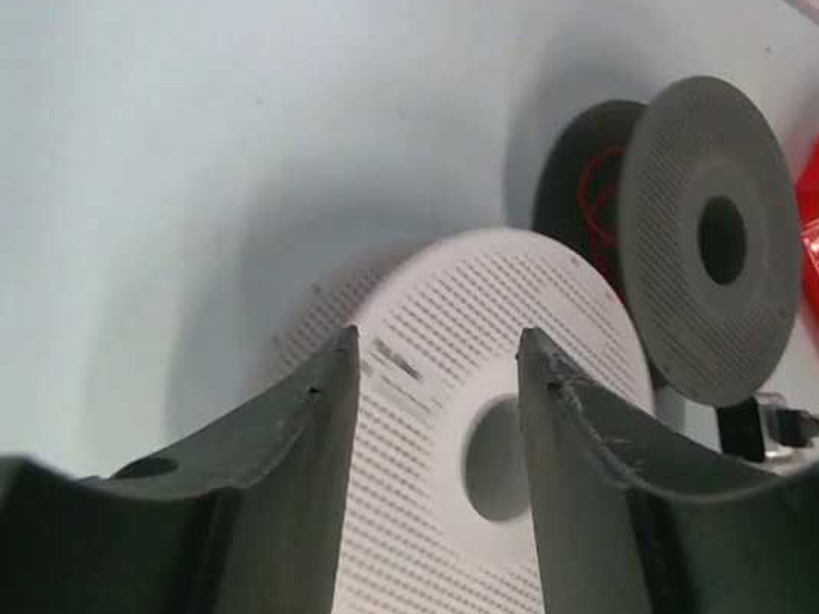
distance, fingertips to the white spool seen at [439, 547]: 14.7 cm.
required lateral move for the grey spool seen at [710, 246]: Right.
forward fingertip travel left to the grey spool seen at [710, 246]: 18.6 cm.
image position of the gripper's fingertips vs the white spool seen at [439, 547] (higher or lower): Higher.
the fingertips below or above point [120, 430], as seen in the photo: Above.
